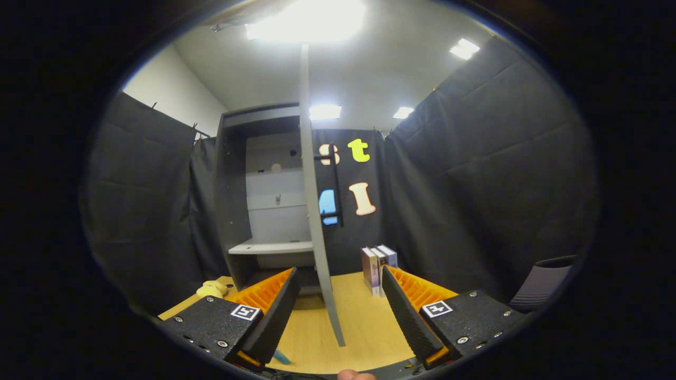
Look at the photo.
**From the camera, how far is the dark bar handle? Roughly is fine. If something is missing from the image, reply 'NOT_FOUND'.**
131 cm

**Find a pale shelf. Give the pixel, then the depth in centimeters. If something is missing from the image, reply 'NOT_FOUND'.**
x=272, y=246, 55 cm

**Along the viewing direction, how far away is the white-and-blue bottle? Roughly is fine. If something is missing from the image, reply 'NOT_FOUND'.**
NOT_FOUND

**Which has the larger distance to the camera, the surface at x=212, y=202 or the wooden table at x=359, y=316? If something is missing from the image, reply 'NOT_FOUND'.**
The surface at x=212, y=202

